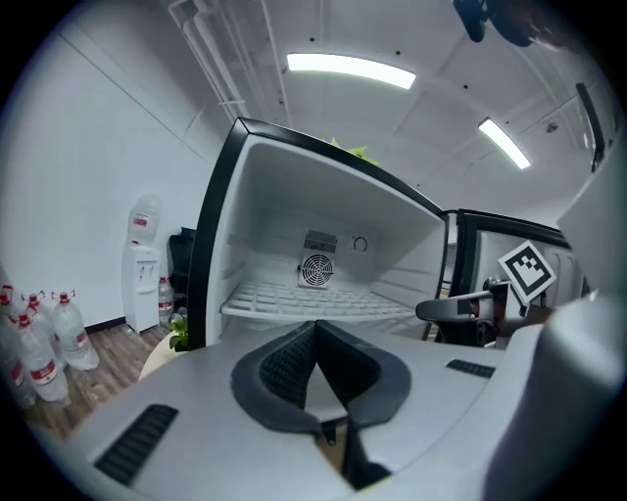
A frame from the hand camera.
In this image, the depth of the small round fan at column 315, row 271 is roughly 369 millimetres.
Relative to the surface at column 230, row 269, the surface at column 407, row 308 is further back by 109 millimetres.
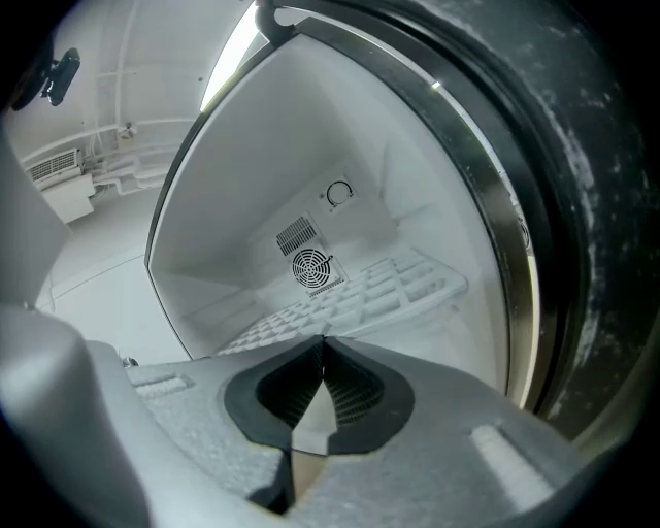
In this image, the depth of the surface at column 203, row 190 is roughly 143 millimetres.
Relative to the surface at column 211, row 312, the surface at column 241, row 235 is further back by 55 millimetres.
